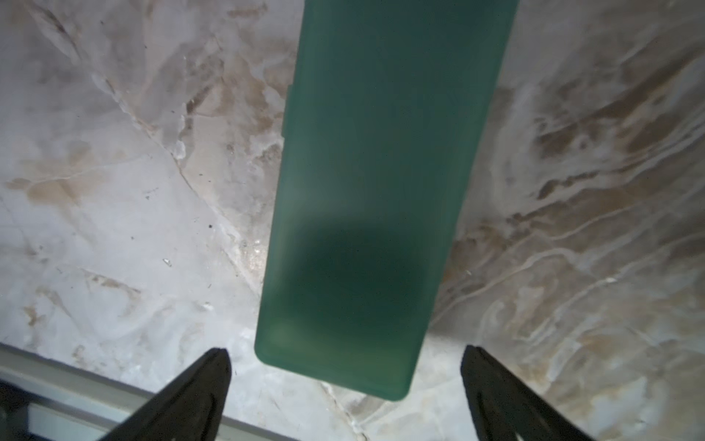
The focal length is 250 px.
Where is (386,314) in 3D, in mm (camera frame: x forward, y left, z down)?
(97, -15, 35)

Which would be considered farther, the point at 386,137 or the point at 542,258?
the point at 542,258

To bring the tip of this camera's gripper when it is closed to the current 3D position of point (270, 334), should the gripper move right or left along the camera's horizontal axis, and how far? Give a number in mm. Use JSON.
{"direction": "left", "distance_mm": 33}

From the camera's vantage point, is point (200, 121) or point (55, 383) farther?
point (55, 383)

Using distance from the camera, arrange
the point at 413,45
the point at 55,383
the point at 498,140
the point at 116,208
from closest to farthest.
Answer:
the point at 413,45, the point at 498,140, the point at 116,208, the point at 55,383

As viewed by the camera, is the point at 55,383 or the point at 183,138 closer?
the point at 183,138

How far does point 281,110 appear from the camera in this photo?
0.379 ft

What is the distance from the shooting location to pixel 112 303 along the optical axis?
0.141 meters

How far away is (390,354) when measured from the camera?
99 mm

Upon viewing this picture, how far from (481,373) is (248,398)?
126 millimetres

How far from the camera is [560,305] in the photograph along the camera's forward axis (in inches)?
4.54

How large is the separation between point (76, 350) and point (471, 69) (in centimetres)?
24.7

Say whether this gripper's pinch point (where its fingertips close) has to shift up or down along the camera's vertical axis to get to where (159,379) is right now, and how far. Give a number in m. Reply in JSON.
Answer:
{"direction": "down", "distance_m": 0.038}

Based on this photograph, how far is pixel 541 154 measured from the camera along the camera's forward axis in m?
0.106

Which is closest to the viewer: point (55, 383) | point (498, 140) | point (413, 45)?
point (413, 45)

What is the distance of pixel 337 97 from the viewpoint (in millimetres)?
87

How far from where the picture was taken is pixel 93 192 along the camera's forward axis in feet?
0.433

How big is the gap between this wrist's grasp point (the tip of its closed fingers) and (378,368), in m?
0.014

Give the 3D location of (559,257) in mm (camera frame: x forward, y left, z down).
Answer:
(112, -97, 16)

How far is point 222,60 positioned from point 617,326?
216 mm

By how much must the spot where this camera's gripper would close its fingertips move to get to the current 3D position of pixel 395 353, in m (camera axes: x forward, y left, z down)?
(0.003, -0.019, -0.001)

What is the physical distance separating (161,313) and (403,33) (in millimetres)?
172

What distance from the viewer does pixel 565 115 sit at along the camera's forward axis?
4.06 inches

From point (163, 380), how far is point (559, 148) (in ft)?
0.770

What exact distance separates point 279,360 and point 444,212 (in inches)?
3.44

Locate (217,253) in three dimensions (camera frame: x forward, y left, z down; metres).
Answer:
(0.130, 0.068, 0.016)

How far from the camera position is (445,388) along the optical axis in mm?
127
